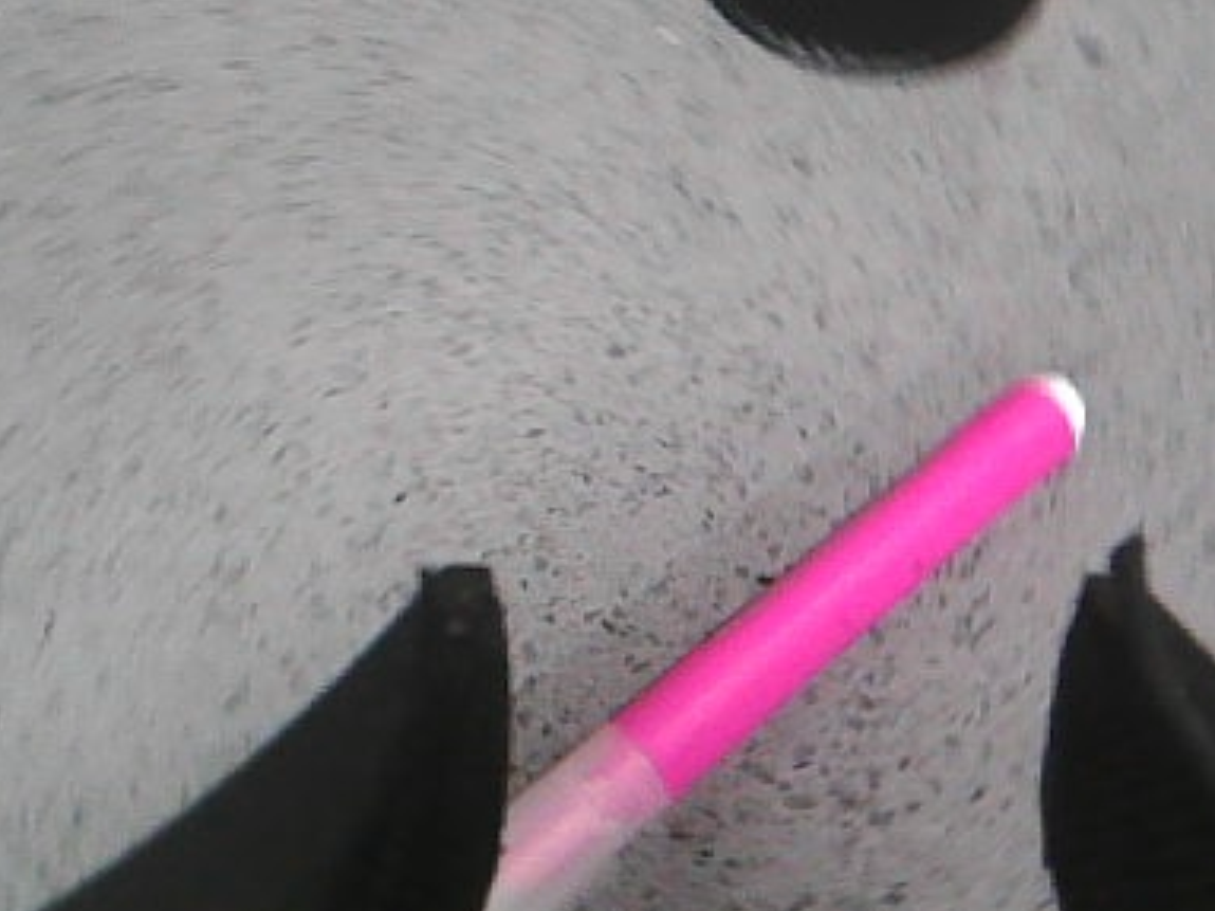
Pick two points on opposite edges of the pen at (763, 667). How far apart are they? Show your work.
Actual span: about 1.6 cm
Opposite edges: (724, 623), (791, 699)
Span in pixels = sqrt((791 - 724)^2 + (699 - 623)^2) = 101 px
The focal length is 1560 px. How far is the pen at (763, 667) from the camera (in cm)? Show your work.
Distance from the camera = focal length * actual span / span in pixels = 1560 * 1.6 / 101 = 24.7 cm
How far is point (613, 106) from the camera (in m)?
0.32
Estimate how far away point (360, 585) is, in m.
0.26
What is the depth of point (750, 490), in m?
0.27
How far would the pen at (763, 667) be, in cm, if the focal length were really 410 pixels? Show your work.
Distance from the camera = focal length * actual span / span in pixels = 410 * 1.6 / 101 = 6.5 cm
